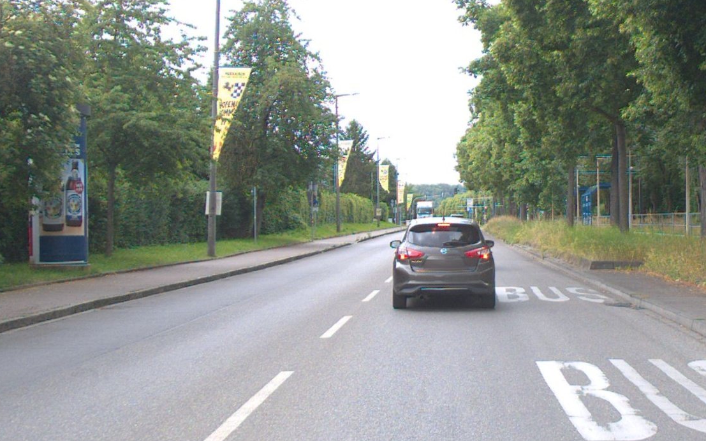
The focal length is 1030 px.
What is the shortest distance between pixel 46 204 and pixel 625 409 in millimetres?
20783

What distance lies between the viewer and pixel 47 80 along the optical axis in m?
22.6

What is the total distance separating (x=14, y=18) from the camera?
23149 mm

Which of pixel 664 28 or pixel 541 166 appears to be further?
pixel 541 166

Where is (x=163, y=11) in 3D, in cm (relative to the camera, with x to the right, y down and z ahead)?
(-568, -602, 3180)

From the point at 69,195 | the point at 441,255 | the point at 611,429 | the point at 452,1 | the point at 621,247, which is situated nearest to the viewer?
the point at 611,429

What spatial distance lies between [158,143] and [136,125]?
1.44m

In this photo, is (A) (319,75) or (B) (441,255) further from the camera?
(A) (319,75)

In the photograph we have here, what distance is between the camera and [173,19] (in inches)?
1320

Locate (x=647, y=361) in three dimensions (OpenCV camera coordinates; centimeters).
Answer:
(314, 145, 1078)

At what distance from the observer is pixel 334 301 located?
19405 millimetres

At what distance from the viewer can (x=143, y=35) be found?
31.7m

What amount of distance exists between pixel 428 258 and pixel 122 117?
52.0 feet

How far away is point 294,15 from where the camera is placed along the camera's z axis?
59.9 metres

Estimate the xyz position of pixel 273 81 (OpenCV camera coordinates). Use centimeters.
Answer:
(-409, -691, 5421)

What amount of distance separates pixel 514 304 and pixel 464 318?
2657mm

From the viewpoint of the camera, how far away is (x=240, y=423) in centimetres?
800

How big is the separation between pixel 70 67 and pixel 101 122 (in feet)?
19.3

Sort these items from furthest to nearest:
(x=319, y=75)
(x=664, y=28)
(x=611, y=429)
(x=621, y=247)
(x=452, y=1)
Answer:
1. (x=319, y=75)
2. (x=452, y=1)
3. (x=621, y=247)
4. (x=664, y=28)
5. (x=611, y=429)

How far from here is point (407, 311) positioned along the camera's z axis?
55.7ft

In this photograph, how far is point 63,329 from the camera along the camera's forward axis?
15984mm

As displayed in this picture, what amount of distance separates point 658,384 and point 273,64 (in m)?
47.1
